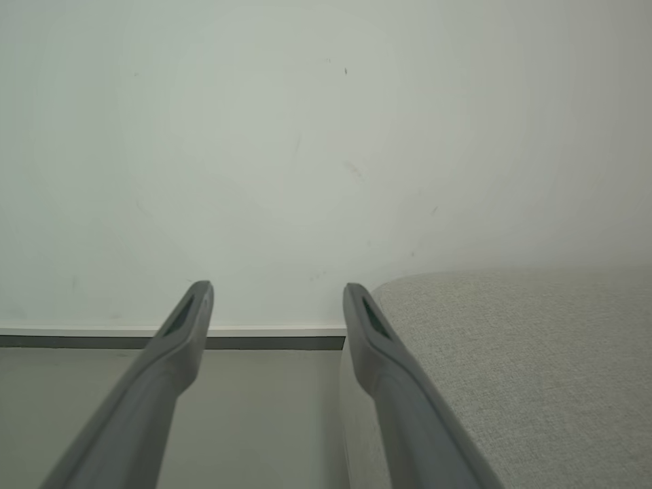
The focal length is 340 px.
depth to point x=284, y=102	0.577 metres
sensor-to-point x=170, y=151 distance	0.592 metres
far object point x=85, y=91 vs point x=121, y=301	Point x=121, y=301
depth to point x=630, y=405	0.244 metres
